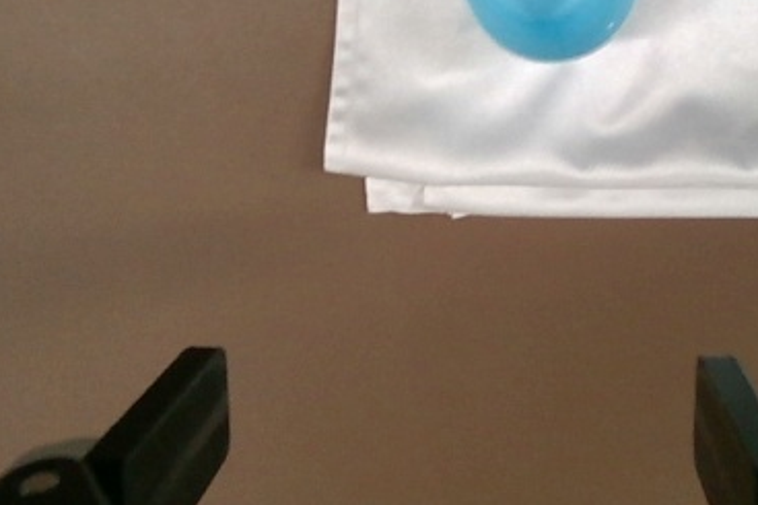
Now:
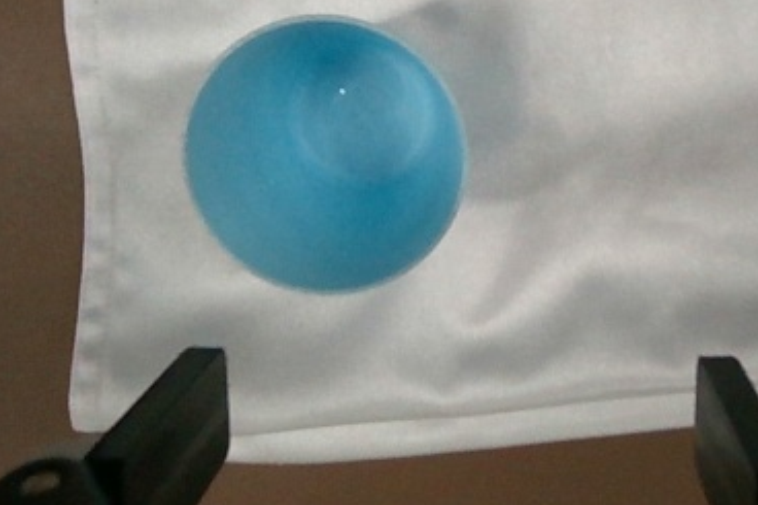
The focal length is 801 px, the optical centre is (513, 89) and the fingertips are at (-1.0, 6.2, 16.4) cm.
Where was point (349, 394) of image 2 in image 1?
[515, 164]
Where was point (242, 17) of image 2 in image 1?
out of view
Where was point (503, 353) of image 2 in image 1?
[624, 147]
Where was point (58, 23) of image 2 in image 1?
out of view
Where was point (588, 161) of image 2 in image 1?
[695, 17]
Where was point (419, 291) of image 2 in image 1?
[569, 97]
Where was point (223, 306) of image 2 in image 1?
[432, 94]
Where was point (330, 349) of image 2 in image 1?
[504, 131]
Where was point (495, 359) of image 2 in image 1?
[618, 151]
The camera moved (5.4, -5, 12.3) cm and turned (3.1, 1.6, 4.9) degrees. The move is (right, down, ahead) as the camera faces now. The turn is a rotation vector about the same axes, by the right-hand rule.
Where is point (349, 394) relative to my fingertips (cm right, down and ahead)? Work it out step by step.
Same point in image 1: (515, 164)
Lens distortion: small
Without the rotation = (515, 164) rotated by (-3.1, -1.6, -4.9) degrees = (501, 208)
Disparity in y = 208 - 394 = -186 px
Pixels from centre = 208 - 89 = 119 px
Depth = (focal length * move down - pixels from centre * move ahead) / disparity = (801 * (-5) - 119 * 12.3) / (-186) = (-4005 - 1463.7) / (-186) = -5468.7 / (-186) = 29.4 cm
Right of the camera = (x - centre x) * depth / focal length = (349 - 513) * 29.4 / 801 = -6.0 cm
Down from the camera = (y - centre y) * depth / focal length = (394 - 89) * 29.4 / 801 = 11.2 cm
From the fingertips = (right, down, depth) - fingertips = (-6.0, 11.2, 29.4) - (-1.0, 6.2, 16.4) = (-5.0, 5.0, 13.0) cm
Would the fingertips close on that exact spot? no
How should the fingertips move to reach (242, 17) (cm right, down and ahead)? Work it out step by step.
Same point in image 1: out of view, so can't triangulate
Estimated depth: about 28.8 cm
Right of the camera = (x - centre x) * depth / focal length = (242 - 513) * 28.8 / 801 = -9.7 cm
Down from the camera = (y - centre y) * depth / focal length = (17 - 89) * 28.8 / 801 = -2.6 cm
From the fingertips = (right, down, depth) - fingertips = (-9.7, -2.6, 28.8) - (-1.0, 6.2, 16.4) = (-8.7, -8.8, 12.4) cm
Would the fingertips close on that exact spot? no
